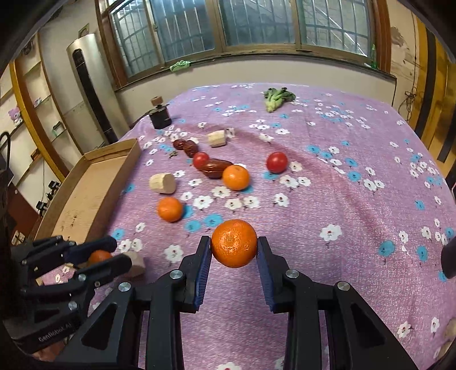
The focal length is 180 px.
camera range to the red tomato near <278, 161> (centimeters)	23.7
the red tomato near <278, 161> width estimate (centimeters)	3.0
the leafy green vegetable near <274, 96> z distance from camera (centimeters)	42.1
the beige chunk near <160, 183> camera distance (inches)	9.3
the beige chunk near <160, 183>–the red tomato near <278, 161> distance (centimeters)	16.8
